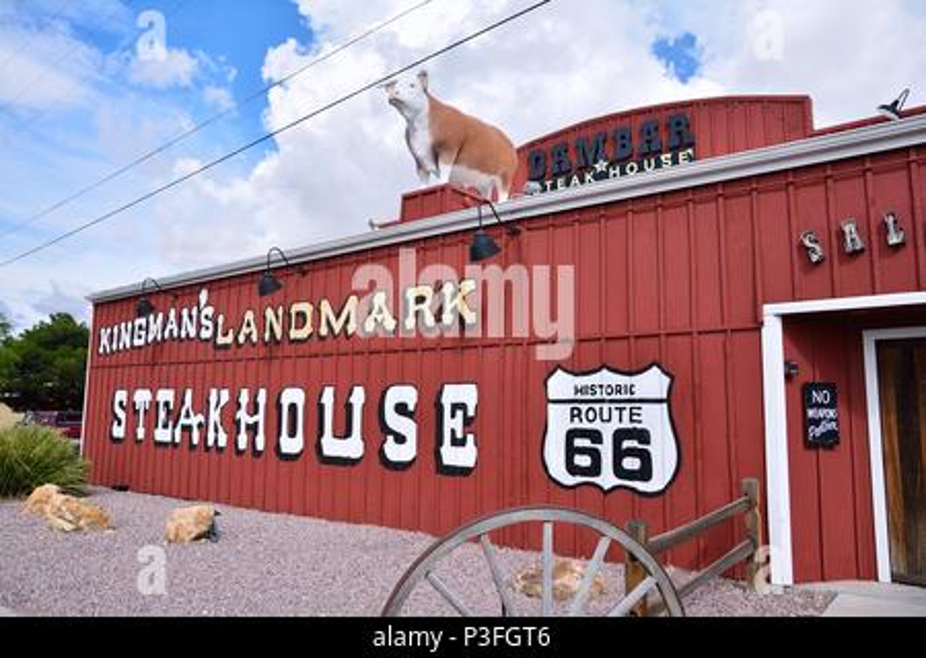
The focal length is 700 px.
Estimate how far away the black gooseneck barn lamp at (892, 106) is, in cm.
651.6
